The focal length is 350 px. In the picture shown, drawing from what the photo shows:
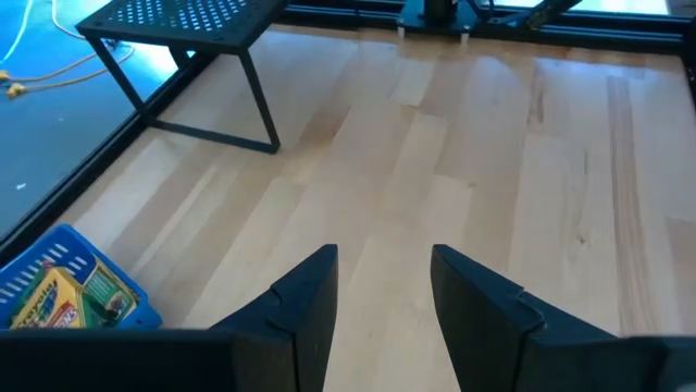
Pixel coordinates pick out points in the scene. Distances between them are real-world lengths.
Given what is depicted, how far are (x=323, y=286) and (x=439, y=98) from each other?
46.9 cm

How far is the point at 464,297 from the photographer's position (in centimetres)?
8.1

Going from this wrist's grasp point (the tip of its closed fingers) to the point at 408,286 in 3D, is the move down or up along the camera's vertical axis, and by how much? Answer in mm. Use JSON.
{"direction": "down", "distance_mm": 65}

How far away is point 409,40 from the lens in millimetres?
594

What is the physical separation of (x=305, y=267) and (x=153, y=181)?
0.450 metres

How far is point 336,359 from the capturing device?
12.08 inches

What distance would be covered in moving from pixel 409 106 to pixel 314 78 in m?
0.164

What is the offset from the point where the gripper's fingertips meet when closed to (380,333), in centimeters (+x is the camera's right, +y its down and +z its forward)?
(1.6, 10.2, 20.7)

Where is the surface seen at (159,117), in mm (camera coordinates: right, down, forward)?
(-297, -127, 540)

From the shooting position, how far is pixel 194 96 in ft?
1.847

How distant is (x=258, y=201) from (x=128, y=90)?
25.7 cm

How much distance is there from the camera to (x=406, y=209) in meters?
0.393

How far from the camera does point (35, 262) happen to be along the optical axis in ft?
1.140

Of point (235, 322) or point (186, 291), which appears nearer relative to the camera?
point (235, 322)

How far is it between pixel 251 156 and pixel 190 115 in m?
0.147

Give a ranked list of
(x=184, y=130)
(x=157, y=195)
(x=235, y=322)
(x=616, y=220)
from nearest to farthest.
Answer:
(x=235, y=322), (x=616, y=220), (x=157, y=195), (x=184, y=130)

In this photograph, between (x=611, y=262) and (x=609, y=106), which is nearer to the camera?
(x=611, y=262)

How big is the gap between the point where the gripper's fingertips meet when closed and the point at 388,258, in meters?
0.255

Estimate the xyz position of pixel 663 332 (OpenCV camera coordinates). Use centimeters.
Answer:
(26.2, 11.2, 29.3)

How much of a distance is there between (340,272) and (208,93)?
1.280 ft

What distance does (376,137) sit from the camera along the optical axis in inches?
18.29

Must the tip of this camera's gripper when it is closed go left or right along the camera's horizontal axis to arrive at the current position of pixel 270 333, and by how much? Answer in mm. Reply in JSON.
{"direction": "left", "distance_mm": 23}

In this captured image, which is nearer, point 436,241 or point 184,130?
point 436,241

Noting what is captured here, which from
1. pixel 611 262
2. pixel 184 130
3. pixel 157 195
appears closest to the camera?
pixel 611 262

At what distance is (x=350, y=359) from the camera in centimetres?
30.6

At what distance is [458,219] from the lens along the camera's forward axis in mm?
379

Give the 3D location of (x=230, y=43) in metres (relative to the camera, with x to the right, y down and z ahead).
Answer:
(-0.121, -0.156, 0.349)
